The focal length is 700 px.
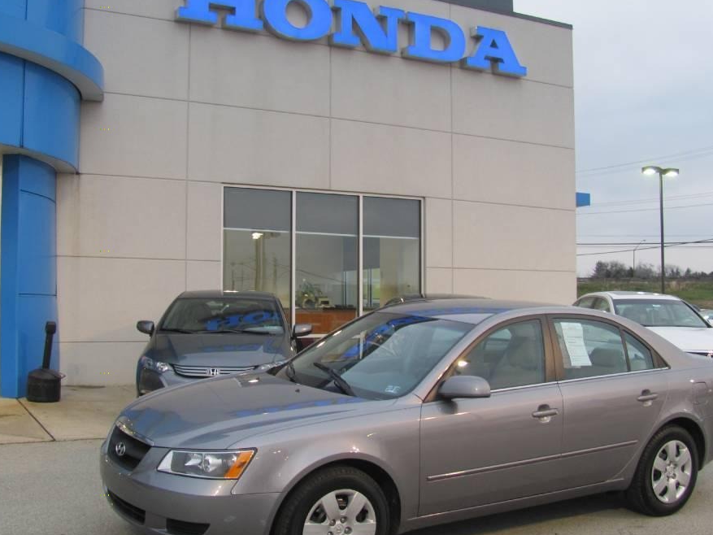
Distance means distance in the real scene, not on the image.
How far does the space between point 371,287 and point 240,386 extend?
8.91m

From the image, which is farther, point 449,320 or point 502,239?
point 502,239

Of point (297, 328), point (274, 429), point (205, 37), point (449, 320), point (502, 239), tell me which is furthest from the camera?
point (502, 239)

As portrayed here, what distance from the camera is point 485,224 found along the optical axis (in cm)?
1424

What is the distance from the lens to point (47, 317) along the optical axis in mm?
10378

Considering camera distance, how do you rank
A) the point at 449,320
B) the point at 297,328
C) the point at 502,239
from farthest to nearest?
the point at 502,239 → the point at 297,328 → the point at 449,320

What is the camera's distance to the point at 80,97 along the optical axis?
1096cm

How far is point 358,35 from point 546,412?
1025cm

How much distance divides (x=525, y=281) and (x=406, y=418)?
438 inches

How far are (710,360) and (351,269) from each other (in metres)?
8.21

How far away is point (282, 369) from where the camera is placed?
5.14 meters

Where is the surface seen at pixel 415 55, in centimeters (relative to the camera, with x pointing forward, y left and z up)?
(1356, -112, 407)

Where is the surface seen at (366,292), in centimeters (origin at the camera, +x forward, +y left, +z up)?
(1336, -19, -47)

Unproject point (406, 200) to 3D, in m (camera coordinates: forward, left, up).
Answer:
(13.70, -0.98, 1.30)

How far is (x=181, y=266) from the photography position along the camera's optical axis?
11717 mm

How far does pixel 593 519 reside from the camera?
498 cm

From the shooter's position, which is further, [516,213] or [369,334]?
[516,213]

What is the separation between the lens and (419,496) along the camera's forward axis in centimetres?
405

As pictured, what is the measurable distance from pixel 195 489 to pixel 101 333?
27.1 feet

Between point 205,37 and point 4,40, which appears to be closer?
point 4,40

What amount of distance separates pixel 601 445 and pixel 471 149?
33.1 ft

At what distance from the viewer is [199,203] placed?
39.0 feet

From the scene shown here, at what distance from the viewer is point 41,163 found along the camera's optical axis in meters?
10.2
